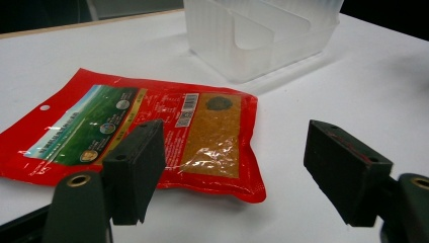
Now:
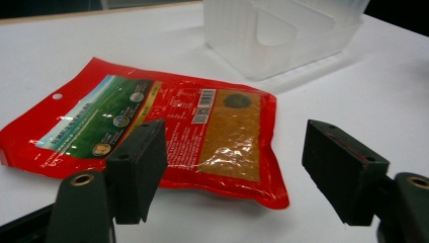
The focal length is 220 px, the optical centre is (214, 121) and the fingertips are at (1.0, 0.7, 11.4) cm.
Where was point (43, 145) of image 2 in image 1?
[31, 155]
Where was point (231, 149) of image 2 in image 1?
[211, 149]
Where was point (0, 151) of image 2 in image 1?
out of view
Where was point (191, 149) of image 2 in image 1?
[174, 151]
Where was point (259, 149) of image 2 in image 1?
[238, 148]
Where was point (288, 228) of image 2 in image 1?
[266, 220]
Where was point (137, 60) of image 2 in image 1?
[123, 69]
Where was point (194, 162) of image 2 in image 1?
[177, 163]
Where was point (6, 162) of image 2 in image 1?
out of view
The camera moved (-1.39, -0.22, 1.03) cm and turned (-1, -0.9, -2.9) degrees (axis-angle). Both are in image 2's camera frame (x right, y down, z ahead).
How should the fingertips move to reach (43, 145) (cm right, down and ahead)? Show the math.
In image 1: (31, 155)
Lens distortion: small
Corrected for the turn = (31, 155) rotated by (1, 0.9, 2.9) degrees = (36, 142)
Disparity in x = 36 - 43 = -7 px, too small to triangulate
Depth by eye ≈ 17.8 cm
Right of the camera ≈ -14.0 cm
Down from the camera ≈ 1.9 cm
Offset = (right, down, depth) - fingertips = (-14.0, 1.9, 17.8) - (1.0, 0.7, 11.4) = (-15.0, 1.2, 6.4) cm
Between the fingers? no
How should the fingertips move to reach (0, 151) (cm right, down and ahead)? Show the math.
In image 1: out of view, so can't triangulate
Depth by eye ≈ 17.0 cm
Right of the camera ≈ -16.7 cm
Down from the camera ≈ 2.3 cm
Offset = (right, down, depth) - fingertips = (-16.7, 2.3, 17.0) - (1.0, 0.7, 11.4) = (-17.7, 1.6, 5.6) cm
Between the fingers? no
